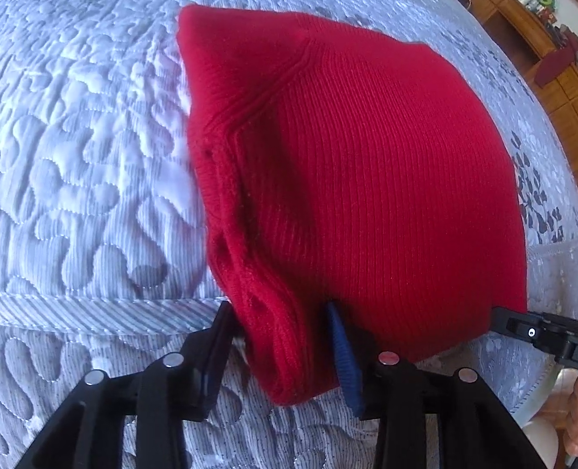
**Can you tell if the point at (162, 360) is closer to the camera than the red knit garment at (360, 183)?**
Yes.

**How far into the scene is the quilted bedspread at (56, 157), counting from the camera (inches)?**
The z-distance from the camera to the quilted bedspread at (56, 157) is 4 in.

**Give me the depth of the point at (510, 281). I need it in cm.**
The distance between the lens and the point at (510, 281) is 14 cm.

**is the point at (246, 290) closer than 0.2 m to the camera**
Yes.

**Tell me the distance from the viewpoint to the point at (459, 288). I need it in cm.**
The z-distance from the camera to the point at (459, 288) is 13 cm.

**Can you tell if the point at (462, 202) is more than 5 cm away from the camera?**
Yes.

